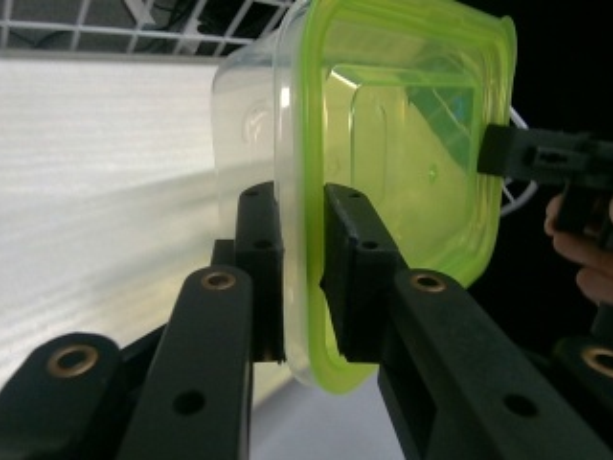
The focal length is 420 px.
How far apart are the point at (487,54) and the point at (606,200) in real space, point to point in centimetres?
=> 10.5cm.
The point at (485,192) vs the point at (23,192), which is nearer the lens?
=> The point at (485,192).
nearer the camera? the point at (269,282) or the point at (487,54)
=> The point at (269,282).
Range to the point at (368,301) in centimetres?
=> 8.4cm.
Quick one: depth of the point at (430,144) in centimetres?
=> 20.3cm.
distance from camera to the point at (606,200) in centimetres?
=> 23.1cm.
